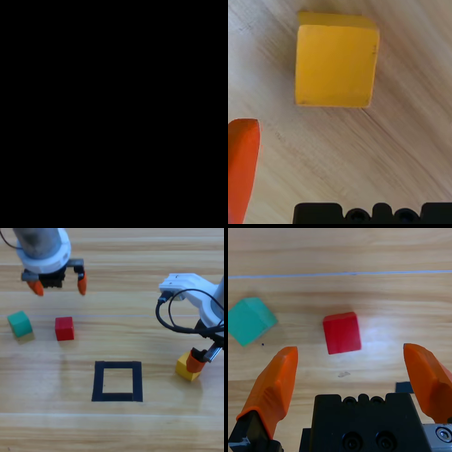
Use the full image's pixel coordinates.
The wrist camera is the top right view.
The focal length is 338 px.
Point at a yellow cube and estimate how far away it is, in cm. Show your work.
Position in the image: (336, 60)
Opposite edges: (296, 58), (376, 62)
Size in the image = sqrt((376 - 296)^2 + (62 - 58)^2) = 80 px
Real size ≈ 3.8 cm
Depth = focal length * real size / size in the image = 338 * 3.8 / 80 = 16.1 cm
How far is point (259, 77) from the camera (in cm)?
19.7
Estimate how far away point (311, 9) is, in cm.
18.6
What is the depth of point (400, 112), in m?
0.221
